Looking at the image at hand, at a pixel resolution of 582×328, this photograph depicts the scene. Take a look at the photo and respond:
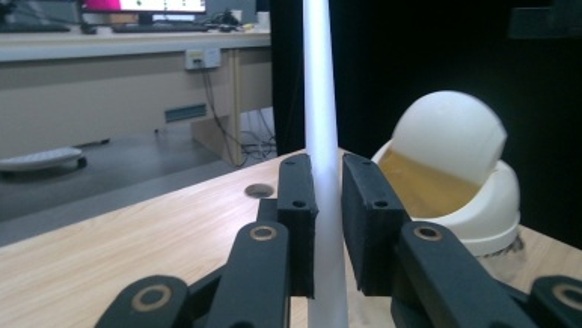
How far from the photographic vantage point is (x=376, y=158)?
313 mm

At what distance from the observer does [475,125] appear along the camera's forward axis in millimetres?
256

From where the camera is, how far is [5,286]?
354 mm

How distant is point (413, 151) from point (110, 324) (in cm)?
27.7

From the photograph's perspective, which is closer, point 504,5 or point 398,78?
point 504,5

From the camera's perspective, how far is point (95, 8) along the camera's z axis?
1.46 m

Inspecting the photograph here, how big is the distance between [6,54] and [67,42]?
7.39 inches

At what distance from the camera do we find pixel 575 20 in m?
0.20

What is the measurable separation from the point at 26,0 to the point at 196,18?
72.4 centimetres

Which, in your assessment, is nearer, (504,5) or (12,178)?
(504,5)

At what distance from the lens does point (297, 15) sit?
1.36 meters

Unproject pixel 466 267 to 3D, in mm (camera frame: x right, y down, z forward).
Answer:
(32, 19, 60)

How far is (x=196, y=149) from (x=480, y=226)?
1.95 meters

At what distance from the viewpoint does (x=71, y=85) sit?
1232 mm

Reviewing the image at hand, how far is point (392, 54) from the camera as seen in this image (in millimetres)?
1159

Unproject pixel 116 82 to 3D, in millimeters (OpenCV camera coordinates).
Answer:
(-710, -335, 1327)

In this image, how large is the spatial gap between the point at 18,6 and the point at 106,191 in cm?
91.5

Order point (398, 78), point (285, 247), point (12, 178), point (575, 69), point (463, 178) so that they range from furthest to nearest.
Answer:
point (12, 178)
point (398, 78)
point (575, 69)
point (463, 178)
point (285, 247)

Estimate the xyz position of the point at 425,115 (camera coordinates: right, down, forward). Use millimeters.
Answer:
(115, -42, 278)

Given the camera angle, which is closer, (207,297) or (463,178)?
(207,297)

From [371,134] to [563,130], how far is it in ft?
2.05

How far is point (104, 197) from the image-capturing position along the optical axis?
1.53 meters

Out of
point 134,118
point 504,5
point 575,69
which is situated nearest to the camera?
point 575,69
